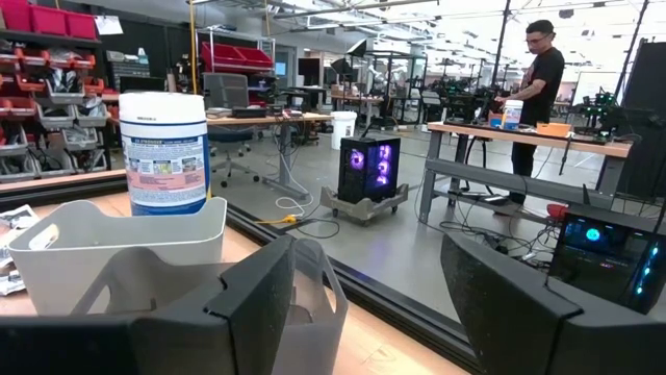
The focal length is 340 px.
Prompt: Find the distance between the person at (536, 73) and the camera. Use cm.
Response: 265.0 cm, roughly.

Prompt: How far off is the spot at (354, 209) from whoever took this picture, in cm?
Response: About 280.0 cm from the camera.

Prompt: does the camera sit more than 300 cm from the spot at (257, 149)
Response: yep

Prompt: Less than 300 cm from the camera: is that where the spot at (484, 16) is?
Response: nope

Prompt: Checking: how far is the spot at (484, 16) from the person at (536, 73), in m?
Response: Somewhere around 2.650 m.

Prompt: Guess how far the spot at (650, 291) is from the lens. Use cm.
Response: Depth: 156.4 cm.

